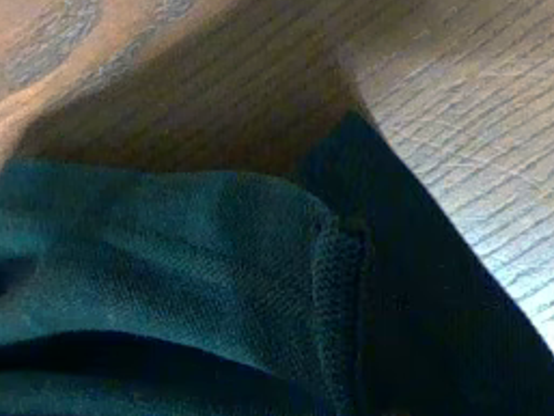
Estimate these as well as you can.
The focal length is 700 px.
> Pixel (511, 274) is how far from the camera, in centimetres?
Its depth is about 19.0 centimetres.
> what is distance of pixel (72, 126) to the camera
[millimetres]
I'd estimate 207 millimetres.
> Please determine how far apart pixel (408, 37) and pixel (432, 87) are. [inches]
Close to 0.6 inches.
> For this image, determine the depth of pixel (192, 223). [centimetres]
19.2 centimetres, roughly.
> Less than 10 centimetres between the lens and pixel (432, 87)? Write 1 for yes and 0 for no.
0
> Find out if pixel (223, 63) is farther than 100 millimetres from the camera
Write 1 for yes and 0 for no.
1
